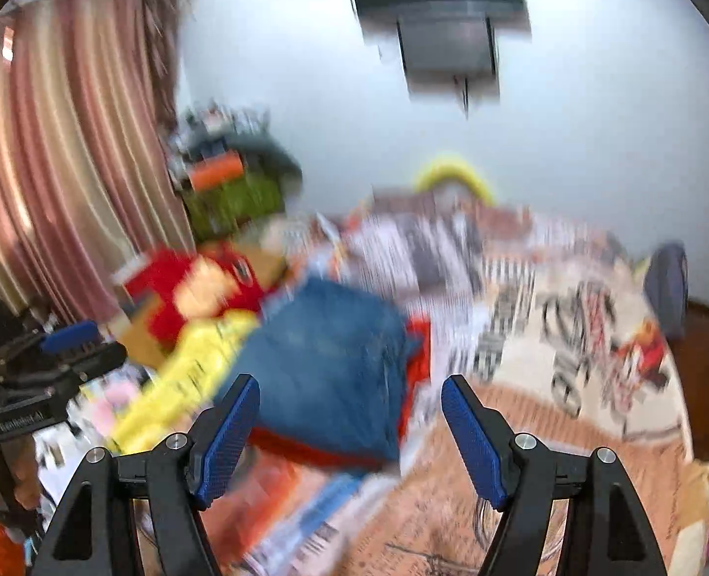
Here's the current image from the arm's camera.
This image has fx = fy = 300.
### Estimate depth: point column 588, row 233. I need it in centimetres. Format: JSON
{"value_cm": 56.5}

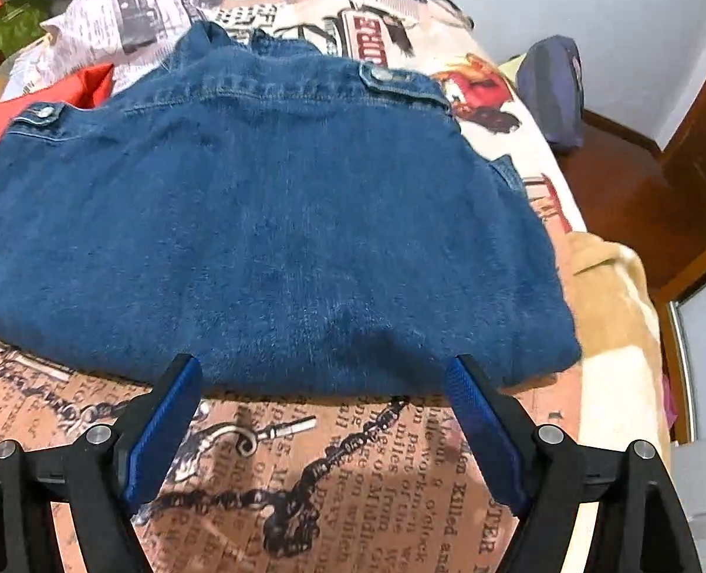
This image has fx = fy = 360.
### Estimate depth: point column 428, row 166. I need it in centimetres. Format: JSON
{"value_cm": 21.8}

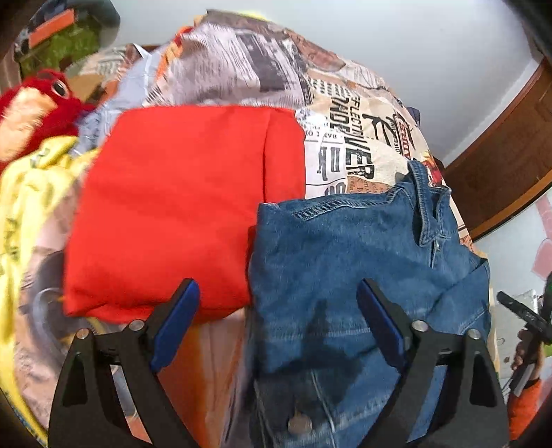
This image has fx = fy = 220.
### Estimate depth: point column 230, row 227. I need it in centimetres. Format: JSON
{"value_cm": 17.2}

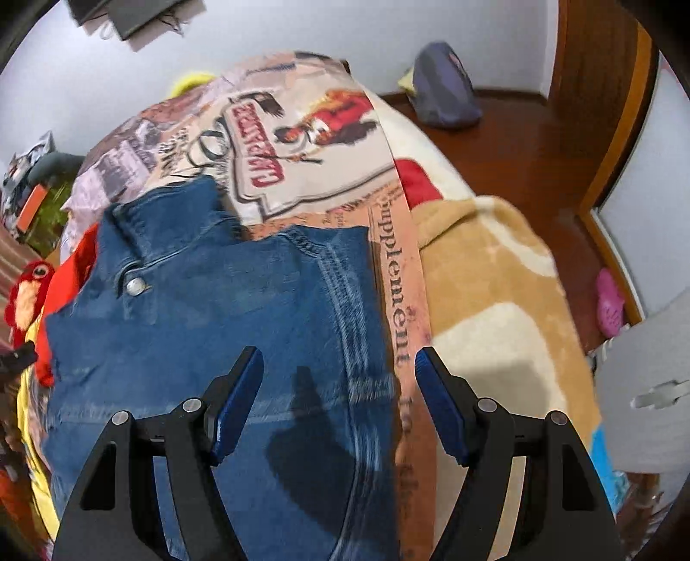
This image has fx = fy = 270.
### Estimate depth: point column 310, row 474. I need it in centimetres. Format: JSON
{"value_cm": 12.4}

